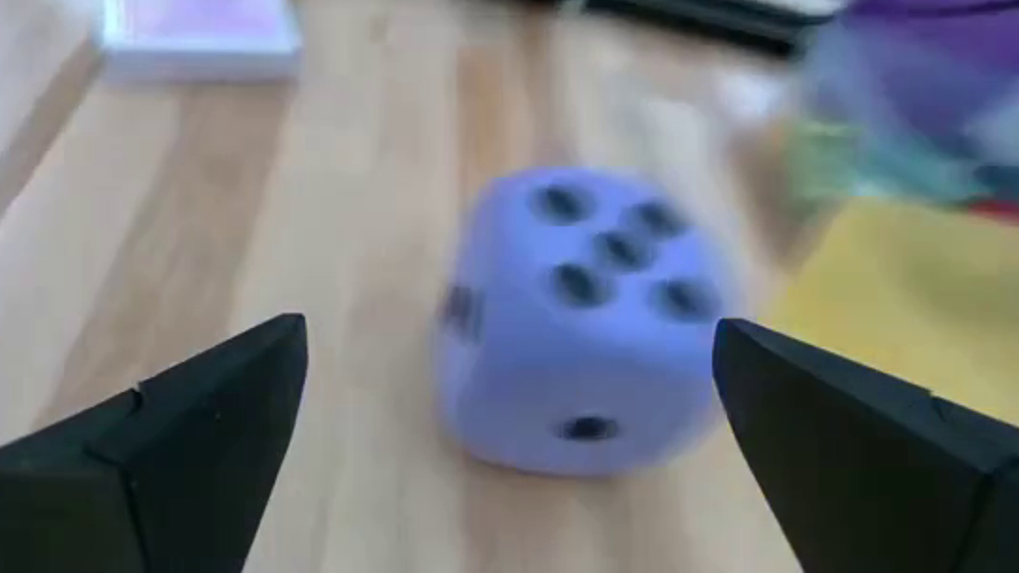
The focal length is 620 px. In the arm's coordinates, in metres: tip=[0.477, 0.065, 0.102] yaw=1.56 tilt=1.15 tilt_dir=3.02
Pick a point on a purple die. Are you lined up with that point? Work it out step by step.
Purple die: at (575, 330)
Spot straight below the gripper: (399, 552)
Offset right in the picture: about 0.031 m
Offset up in the picture: about 0.033 m
Picture right, in the arm's axes = (cos(yaw), sin(yaw)) = (cos(1.56), sin(1.56)) = (0.011, 1.000)
Picture up, in the arm's axes = (-sin(yaw), cos(yaw)) = (-1.000, 0.011)
Move = offset right * picture right + offset up * picture up = 0.031 * (0.011, 1.000) + 0.033 * (-1.000, 0.011) = (-0.033, 0.031) m
New position = tip + move = (0.477, 0.065) + (-0.033, 0.031) = (0.444, 0.096) m
Length of the move = sqrt((-0.033)^2 + 0.031^2) = 0.045 m
Lined up (within 0.02 m)? 0.045 >= 0.02, so no
